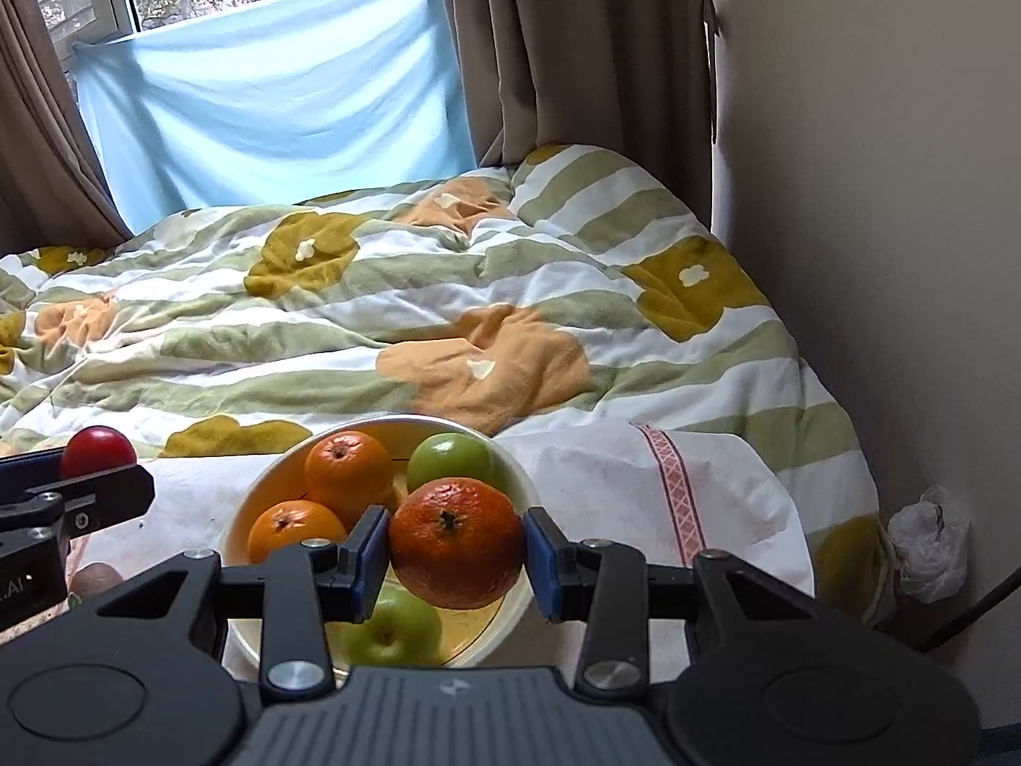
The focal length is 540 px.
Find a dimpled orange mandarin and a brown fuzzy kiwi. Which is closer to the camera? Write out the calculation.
Dimpled orange mandarin: at (456, 544), depth ~ 12.0 cm
Brown fuzzy kiwi: at (93, 578), depth ~ 29.0 cm
Comparison: 12.0 < 29.0
Closer: dimpled orange mandarin
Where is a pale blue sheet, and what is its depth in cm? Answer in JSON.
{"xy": [279, 100], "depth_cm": 129.0}
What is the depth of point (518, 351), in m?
0.71
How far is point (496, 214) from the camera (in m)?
1.06
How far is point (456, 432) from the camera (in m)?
0.35
